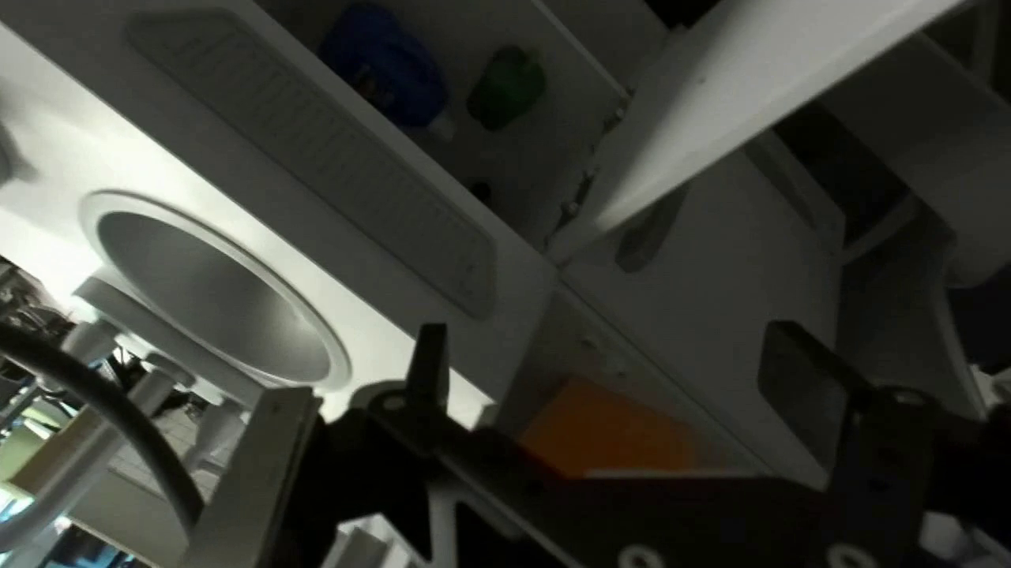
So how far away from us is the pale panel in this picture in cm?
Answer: Approx. 24.0 centimetres
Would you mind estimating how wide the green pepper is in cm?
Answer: Approx. 4.6 centimetres
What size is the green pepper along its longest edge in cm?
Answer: Approx. 6.6 centimetres
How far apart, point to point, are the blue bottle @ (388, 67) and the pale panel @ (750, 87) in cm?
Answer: Approx. 29.2 centimetres
